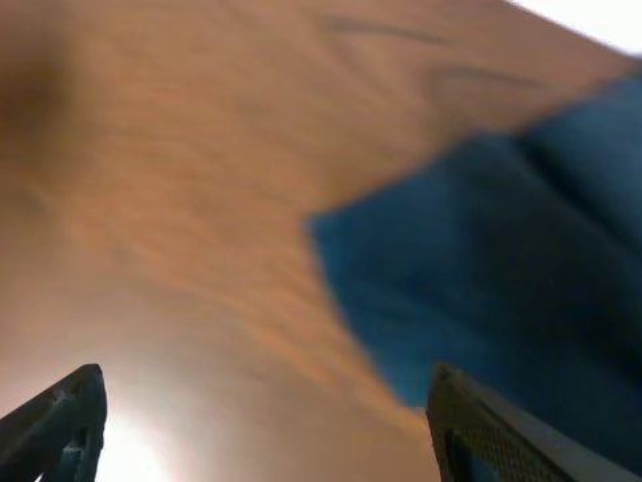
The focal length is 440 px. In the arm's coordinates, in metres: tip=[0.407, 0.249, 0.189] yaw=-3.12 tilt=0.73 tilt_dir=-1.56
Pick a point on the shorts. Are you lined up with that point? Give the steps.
Shorts: at (534, 268)
Where the gripper would land, going straight down: (261, 382)
Gap right in the image ≈ 0.192 m
Gap up in the image ≈ 0.077 m
Image right, in the arm's axes = (cos(yaw), sin(yaw)) = (cos(-3.12), sin(-3.12)) = (-1.000, -0.022)
Image up, in the arm's axes = (-sin(yaw), cos(yaw)) = (0.022, -1.000)
Move = gap right * image right + gap up * image up = 0.192 * (-1.000, -0.022) + 0.077 * (0.022, -1.000) = (-0.190, -0.081) m
Goal = tip + move = (0.407, 0.249) + (-0.190, -0.081) = (0.217, 0.168) m
Length of the move = sqrt((-0.190)^2 + (-0.081)^2) = 0.207 m
Lined up (within 0.02 m)? 0.207 >= 0.02, so no
